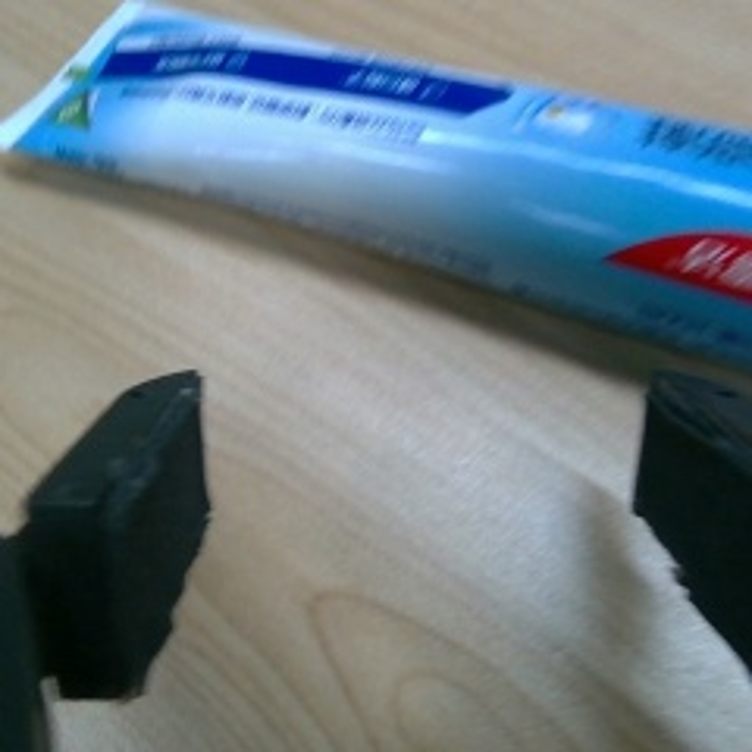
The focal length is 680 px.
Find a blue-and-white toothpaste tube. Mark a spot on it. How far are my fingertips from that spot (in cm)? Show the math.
Where the fingertips would meet: at (416, 415), depth: about 11.2 cm
Blue-and-white toothpaste tube: at (734, 242), depth: about 10.5 cm
Forward = object depth - fingertip depth = 10.5 - 11.2 = -0.7 cm
Right of the fingertips: about 4.9 cm
Down from the fingertips: about -2.7 cm
Straight-line distance = sqrt(forward^2 + right^2 + down^2) = sqrt((-0.7)^2 + 4.9^2 + (-2.7)^2) = 5.6 cm
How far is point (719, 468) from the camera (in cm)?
7.6
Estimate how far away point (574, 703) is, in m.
0.108
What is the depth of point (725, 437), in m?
0.077
